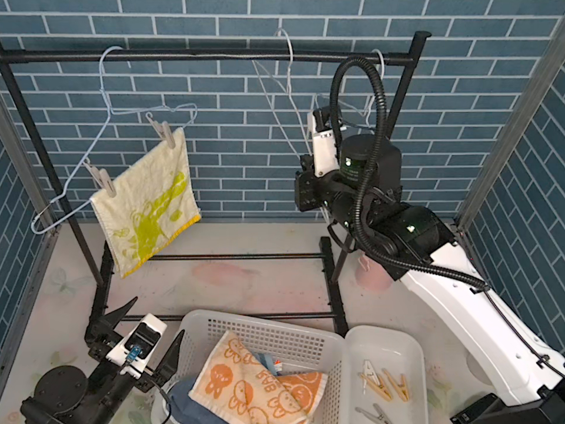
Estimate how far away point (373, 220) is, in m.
0.521
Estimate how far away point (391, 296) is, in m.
1.086
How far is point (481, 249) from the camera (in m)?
1.206
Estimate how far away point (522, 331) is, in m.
0.461
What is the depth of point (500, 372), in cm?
46.2
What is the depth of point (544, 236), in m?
0.940
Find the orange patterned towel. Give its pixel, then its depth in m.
(237, 389), 0.824 m
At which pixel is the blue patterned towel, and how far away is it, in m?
(190, 412), 0.818 m
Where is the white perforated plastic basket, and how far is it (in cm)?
(304, 347), 91.9 cm
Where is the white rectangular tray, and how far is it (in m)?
(387, 401), 0.900 m
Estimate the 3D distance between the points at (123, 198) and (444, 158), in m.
0.827
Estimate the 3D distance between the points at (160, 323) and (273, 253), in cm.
65.9
